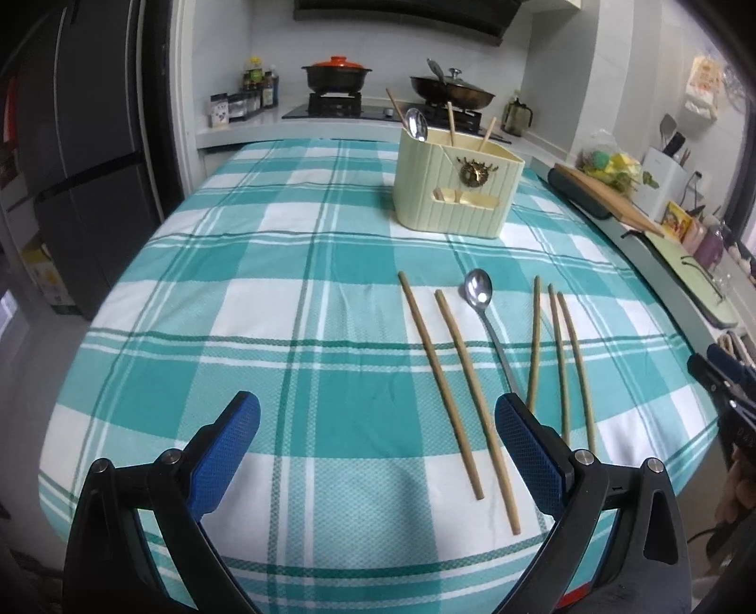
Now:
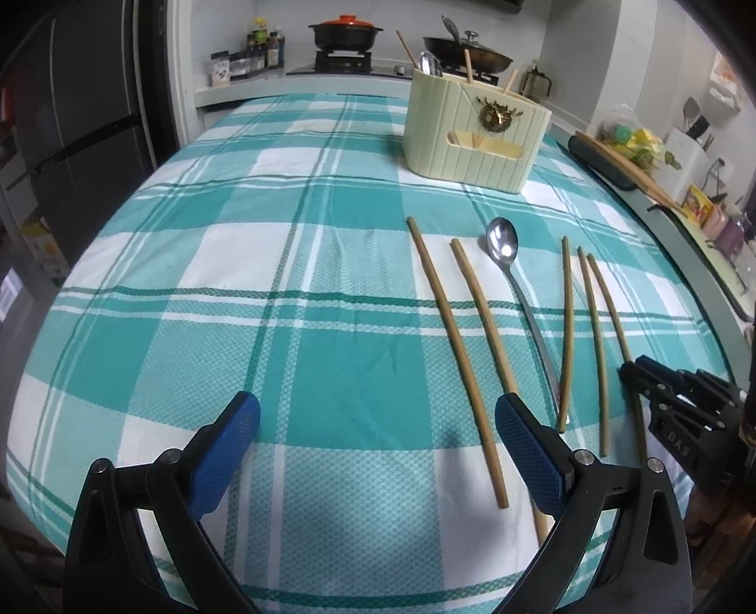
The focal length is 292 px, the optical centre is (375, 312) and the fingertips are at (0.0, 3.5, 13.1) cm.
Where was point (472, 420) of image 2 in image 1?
[453, 434]
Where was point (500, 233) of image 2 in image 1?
[476, 283]
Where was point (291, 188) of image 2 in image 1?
[298, 244]
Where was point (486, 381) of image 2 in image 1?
[463, 405]
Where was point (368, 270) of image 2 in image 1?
[368, 320]
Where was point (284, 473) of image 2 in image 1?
[314, 478]
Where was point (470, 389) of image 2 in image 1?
[451, 411]
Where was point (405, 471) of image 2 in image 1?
[404, 473]
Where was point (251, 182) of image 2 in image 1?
[261, 238]
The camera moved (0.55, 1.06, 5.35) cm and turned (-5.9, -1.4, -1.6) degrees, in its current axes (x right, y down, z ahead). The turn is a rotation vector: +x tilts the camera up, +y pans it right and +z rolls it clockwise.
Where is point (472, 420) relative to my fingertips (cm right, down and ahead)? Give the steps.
Same point in image 1: (453, 434)
Lens distortion: too large to triangulate
Estimated depth ≈ 14.5 cm
Right of the camera ≈ 5.3 cm
Down from the camera ≈ 5.8 cm
From the fingertips = (right, down, depth) - fingertips = (5.3, 5.8, 14.5) - (0.0, 3.5, 13.1) = (5.3, 2.3, 1.4) cm
If I closed now, would that point be between the fingertips? no
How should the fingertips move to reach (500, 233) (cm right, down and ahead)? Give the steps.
Same point in image 1: (476, 283)
Lens distortion: too large to triangulate
Estimated depth ≈ 22.4 cm
Right of the camera ≈ 10.5 cm
Down from the camera ≈ -6.7 cm
From the fingertips = (right, down, depth) - fingertips = (10.5, -6.7, 22.4) - (0.0, 3.5, 13.1) = (10.5, -10.2, 9.3) cm
If I closed now, would that point be between the fingertips? no
